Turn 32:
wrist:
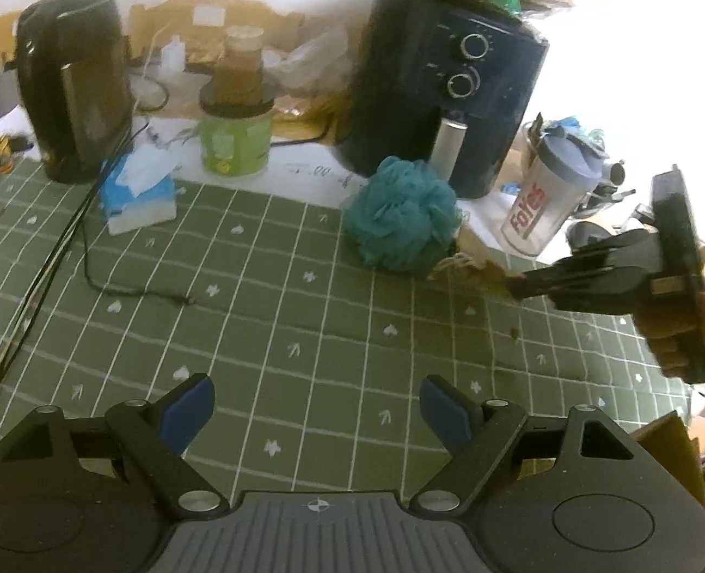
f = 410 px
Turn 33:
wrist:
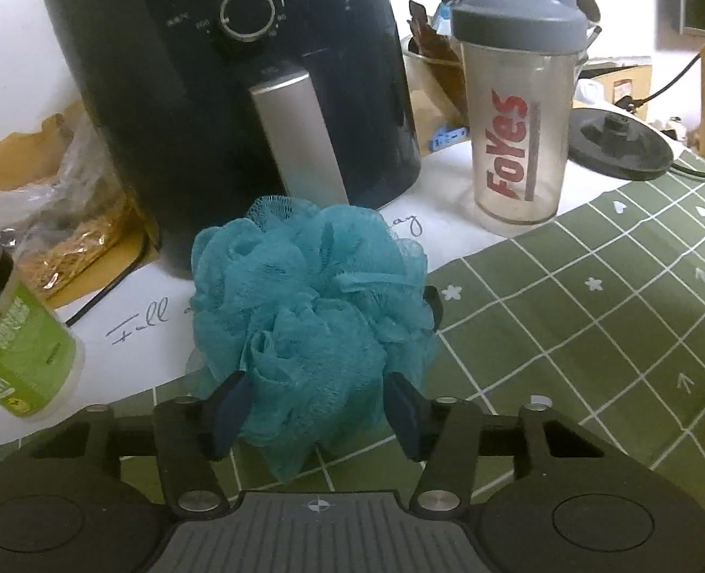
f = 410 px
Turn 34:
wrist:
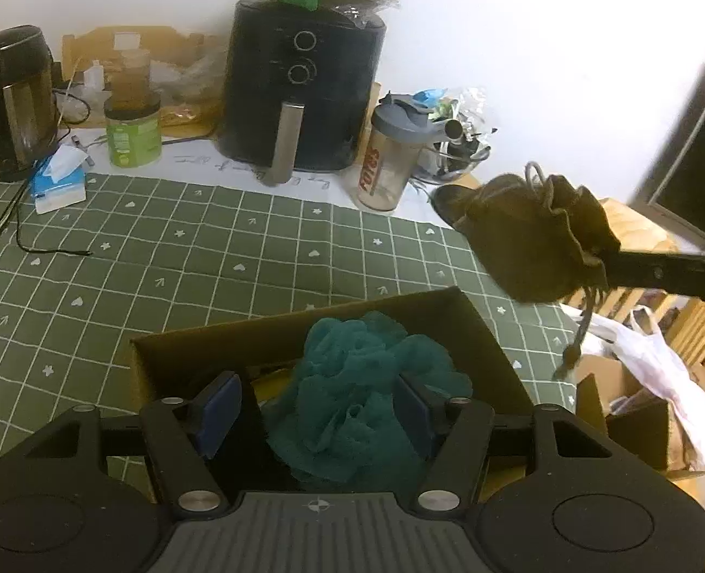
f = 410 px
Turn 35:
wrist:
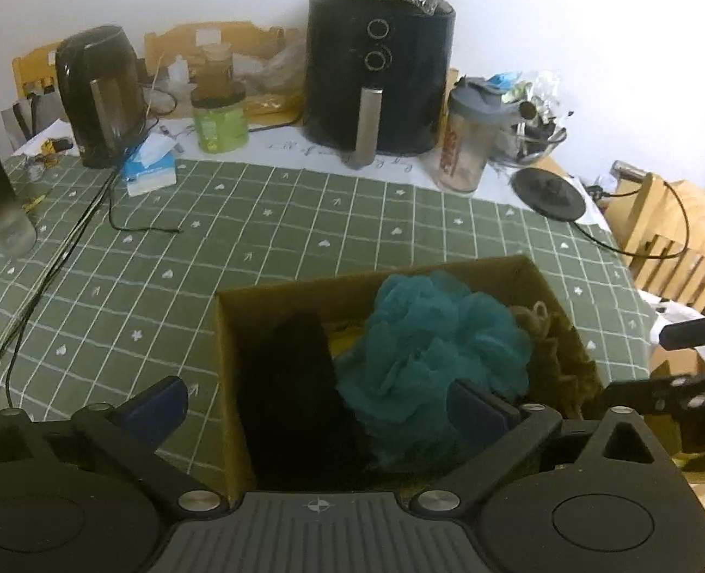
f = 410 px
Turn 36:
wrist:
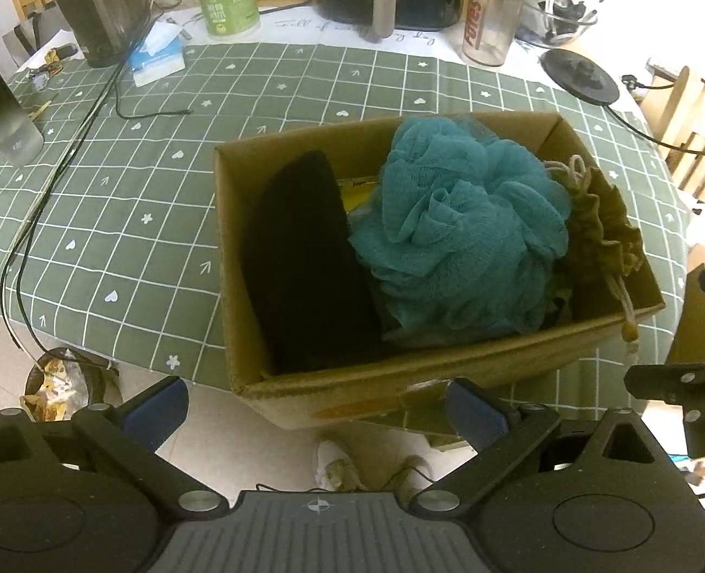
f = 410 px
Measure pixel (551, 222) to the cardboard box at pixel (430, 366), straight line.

Roughly 0.097 m.

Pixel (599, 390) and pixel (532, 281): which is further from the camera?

Pixel (599, 390).

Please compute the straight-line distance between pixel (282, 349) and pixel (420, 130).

Roughly 0.148 m.

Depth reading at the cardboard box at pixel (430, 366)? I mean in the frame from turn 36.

Roughly 0.190 m.

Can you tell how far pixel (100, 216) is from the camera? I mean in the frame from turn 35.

Roughly 0.533 m.

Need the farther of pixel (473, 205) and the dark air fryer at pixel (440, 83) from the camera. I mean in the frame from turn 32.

Pixel (473, 205).

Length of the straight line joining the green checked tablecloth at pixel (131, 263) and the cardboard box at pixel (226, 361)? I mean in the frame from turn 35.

Roughly 0.330 m.

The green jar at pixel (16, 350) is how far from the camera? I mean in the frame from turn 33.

Roughly 0.202 m.

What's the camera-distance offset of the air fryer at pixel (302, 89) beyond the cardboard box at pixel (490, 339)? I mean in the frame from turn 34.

Roughly 0.240 m.

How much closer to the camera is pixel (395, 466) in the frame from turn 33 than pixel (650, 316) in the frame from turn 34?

0.539 m.

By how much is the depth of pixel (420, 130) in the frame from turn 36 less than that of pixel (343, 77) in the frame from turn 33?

0.036 m.

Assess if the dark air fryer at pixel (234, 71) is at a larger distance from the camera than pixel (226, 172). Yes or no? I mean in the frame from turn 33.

No.

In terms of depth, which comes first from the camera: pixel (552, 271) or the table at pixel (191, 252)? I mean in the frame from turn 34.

Pixel (552, 271).

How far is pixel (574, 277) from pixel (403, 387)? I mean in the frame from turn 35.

Roughly 0.452 m.

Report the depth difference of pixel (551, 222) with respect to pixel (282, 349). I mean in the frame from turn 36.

Roughly -0.050 m.

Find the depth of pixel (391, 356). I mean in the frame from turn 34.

Roughly 0.227 m.

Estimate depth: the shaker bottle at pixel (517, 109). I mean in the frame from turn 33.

Roughly 0.211 m.

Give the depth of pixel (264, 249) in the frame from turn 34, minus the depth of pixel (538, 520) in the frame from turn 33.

0.473 m.

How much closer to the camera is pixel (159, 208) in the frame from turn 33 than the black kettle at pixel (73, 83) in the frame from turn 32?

0.092 m.

